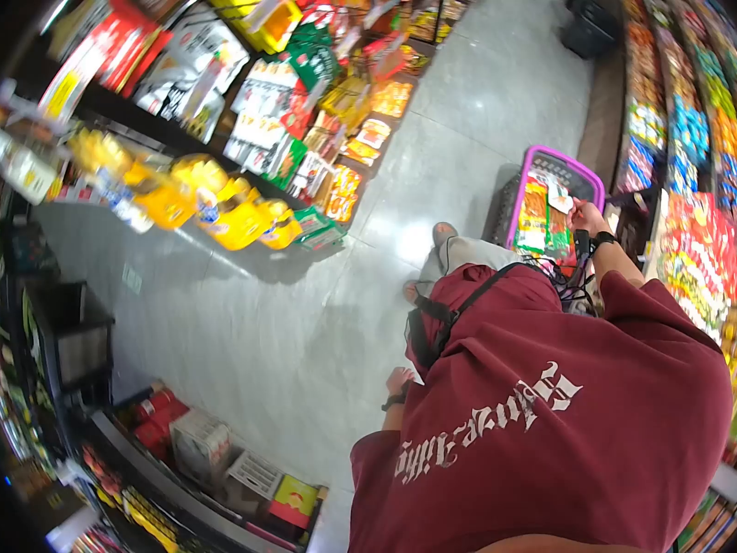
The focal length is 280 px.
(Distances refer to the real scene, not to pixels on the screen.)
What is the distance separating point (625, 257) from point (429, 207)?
1.07 m

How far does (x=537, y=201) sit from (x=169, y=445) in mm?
2390

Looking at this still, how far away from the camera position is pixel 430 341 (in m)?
0.53

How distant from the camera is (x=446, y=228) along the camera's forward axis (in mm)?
1318

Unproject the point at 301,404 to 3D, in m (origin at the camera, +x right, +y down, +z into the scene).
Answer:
(-0.402, 0.752, 1.517)

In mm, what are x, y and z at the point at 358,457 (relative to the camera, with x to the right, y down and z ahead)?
(-22, 322, 431)

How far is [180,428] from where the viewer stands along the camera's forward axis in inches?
51.80

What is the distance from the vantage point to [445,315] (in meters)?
0.52

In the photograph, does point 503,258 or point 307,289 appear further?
point 307,289

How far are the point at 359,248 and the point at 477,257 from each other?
0.87 meters

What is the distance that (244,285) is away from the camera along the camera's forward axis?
1.50 m

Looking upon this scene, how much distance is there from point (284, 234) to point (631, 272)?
69.2 centimetres

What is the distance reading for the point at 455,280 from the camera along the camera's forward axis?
0.59 metres

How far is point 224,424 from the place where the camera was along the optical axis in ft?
4.91

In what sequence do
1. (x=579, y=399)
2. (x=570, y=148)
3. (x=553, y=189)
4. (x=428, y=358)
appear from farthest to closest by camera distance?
(x=570, y=148)
(x=553, y=189)
(x=428, y=358)
(x=579, y=399)

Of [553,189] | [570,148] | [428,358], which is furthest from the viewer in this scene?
[570,148]

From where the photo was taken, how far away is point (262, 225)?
0.38 m

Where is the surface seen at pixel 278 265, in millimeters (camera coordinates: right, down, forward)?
(-481, -60, 1464)

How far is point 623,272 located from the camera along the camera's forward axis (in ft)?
1.12

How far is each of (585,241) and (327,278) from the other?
1.21 m

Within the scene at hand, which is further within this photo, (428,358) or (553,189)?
(553,189)

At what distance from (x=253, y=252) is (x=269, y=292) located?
23.5 cm

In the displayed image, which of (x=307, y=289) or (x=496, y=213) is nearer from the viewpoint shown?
(x=496, y=213)
